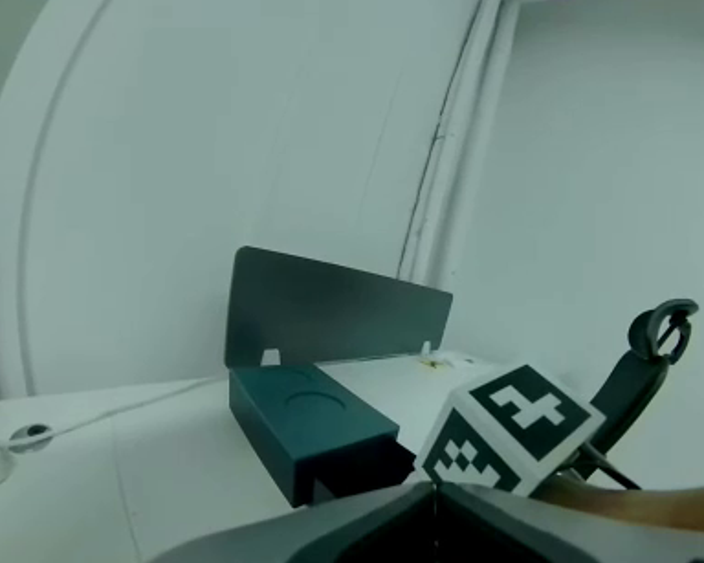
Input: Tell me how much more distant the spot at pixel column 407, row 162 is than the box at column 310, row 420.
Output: 62.3 cm
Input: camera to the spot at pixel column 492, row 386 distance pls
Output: 12.6 cm
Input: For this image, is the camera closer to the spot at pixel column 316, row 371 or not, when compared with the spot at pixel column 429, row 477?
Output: No
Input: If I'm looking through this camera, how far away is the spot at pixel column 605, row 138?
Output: 82.5 cm
